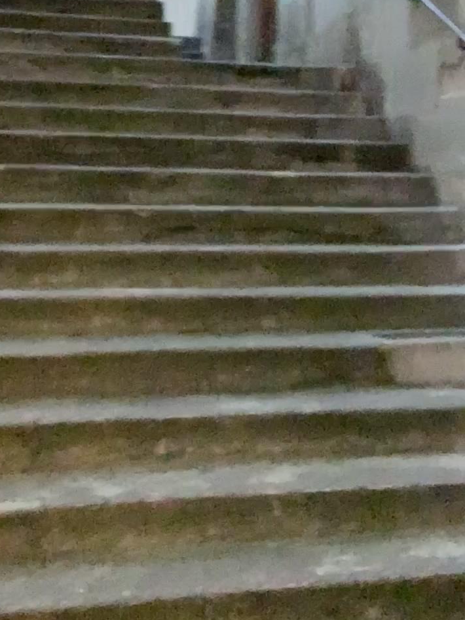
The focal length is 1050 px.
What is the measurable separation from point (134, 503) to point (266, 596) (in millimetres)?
453

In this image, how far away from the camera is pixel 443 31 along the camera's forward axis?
4880mm

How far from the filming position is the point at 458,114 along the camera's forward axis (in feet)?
15.3

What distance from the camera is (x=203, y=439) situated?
3.27m

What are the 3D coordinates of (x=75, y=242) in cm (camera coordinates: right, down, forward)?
(-62, -27, 413)

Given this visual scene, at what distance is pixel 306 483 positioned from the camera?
309 centimetres

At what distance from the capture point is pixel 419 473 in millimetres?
3195

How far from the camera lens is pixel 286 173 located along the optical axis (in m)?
4.88

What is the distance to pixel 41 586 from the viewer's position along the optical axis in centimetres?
264

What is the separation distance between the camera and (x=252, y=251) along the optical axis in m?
4.27

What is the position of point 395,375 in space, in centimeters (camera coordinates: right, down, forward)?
(56, 23, 370)

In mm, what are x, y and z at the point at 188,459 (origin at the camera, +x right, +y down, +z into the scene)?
(-132, 443, 3165)

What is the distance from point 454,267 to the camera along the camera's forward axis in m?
4.40
